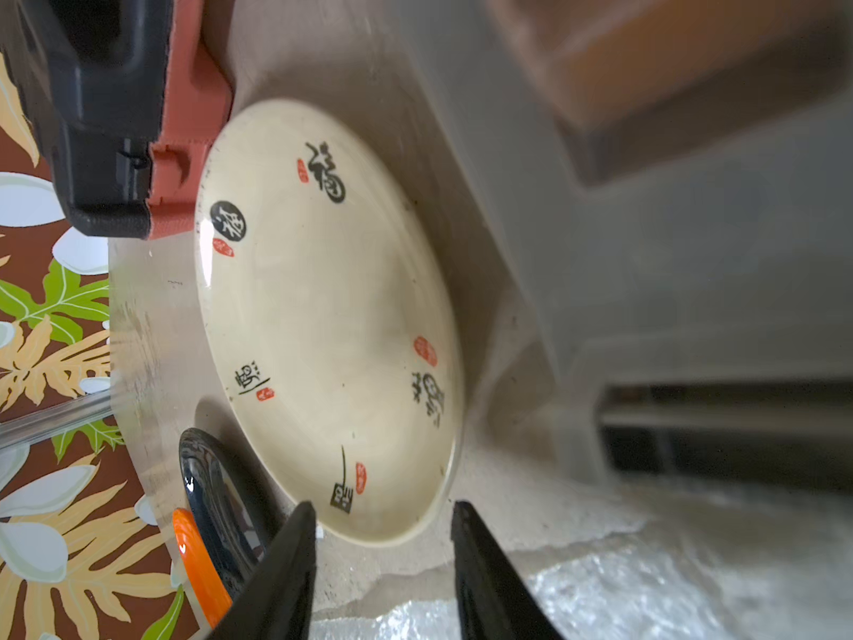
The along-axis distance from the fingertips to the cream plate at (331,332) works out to 0.06 meters.
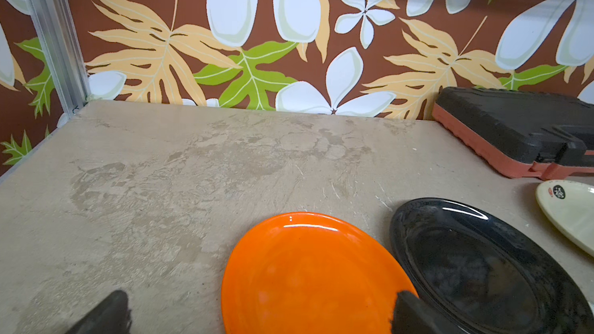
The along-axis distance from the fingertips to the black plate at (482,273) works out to 0.11 meters.
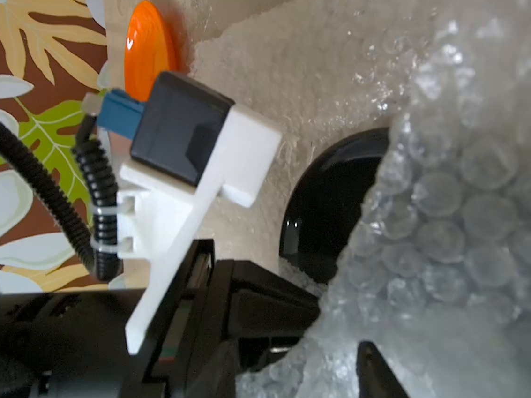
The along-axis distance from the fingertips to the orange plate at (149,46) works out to 0.30 meters.
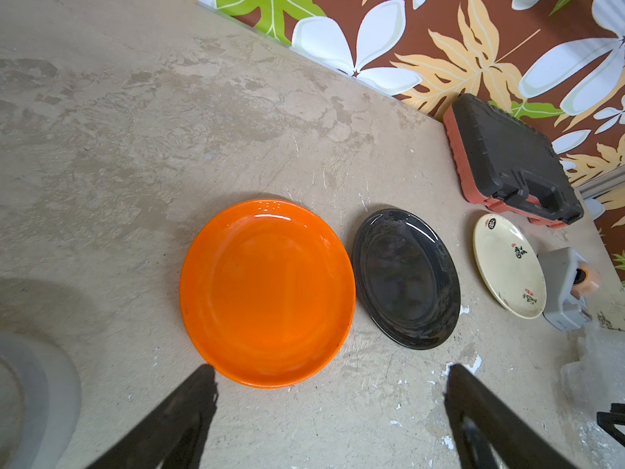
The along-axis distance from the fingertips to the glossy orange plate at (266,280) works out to 0.13 meters.
